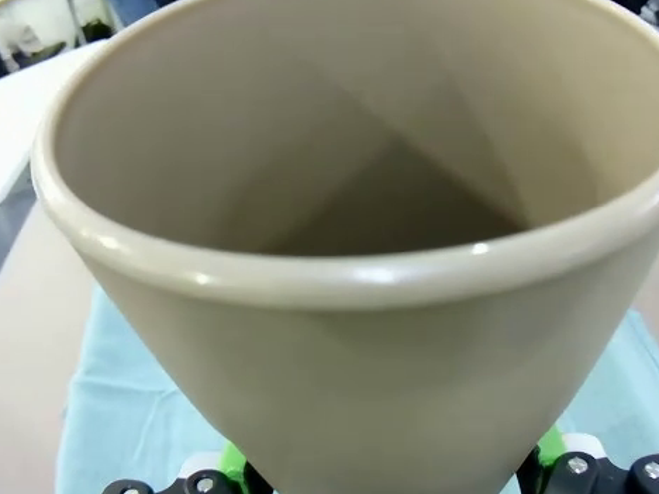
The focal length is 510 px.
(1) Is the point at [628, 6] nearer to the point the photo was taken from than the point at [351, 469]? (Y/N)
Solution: N
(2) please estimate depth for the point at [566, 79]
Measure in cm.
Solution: 9.2 centimeters
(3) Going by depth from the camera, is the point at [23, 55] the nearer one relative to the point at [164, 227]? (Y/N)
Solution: N
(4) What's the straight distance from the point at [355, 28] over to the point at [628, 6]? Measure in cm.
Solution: 228.9 centimeters
